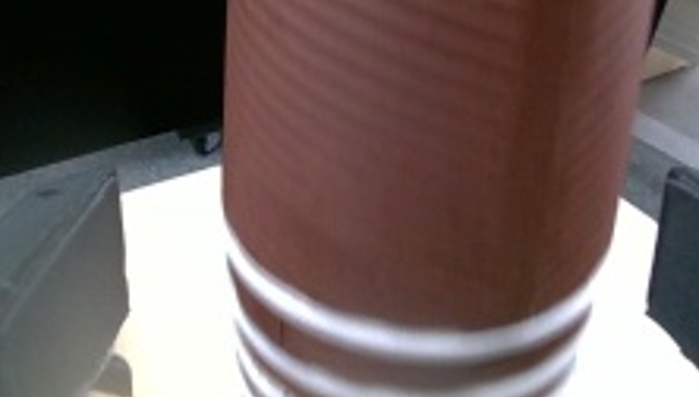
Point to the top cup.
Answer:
(432, 99)

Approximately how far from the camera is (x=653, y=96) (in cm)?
209.8

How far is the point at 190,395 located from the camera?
1.426 ft

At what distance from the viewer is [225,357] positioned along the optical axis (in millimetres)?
459

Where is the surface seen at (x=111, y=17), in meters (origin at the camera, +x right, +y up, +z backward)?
(-0.456, 0.347, -1.278)

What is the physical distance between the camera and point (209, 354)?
46.0 cm

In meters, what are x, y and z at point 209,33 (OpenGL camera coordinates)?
(-0.289, 0.342, -1.388)

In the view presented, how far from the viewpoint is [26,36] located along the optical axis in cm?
122.6

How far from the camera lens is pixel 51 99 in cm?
132.6

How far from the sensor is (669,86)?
7.029 feet

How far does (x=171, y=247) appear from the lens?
0.542 m
